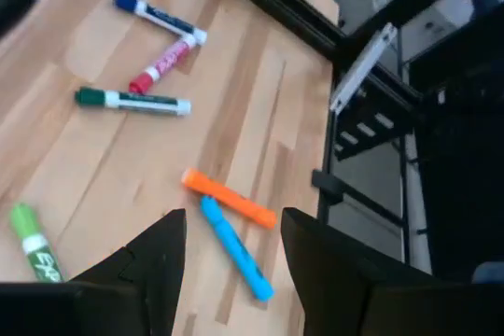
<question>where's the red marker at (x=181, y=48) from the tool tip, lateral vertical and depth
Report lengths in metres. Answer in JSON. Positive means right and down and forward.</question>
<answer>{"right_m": -0.045, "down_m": -0.071, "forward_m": 0.299}</answer>
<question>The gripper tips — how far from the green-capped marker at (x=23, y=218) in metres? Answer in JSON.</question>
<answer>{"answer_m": 0.197}</answer>
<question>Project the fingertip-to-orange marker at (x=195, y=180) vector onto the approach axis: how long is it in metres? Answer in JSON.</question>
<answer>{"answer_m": 0.198}</answer>
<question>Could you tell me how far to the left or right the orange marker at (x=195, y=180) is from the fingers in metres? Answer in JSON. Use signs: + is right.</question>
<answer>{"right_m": -0.025}</answer>
